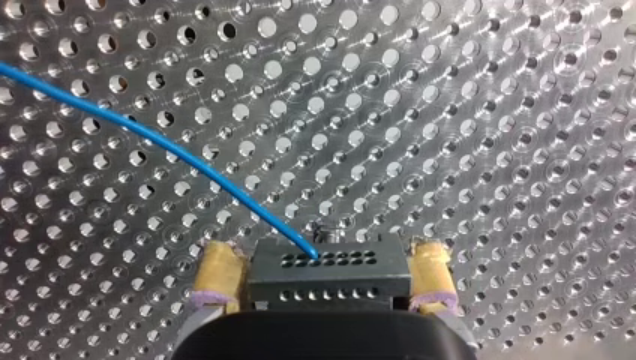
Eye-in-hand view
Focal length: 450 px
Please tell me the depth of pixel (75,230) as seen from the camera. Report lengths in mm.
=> roughly 263 mm
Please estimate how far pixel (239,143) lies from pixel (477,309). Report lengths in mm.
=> roughly 184 mm
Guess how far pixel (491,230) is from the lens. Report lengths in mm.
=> roughly 270 mm
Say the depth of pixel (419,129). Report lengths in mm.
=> roughly 246 mm
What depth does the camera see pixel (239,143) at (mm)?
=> roughly 245 mm
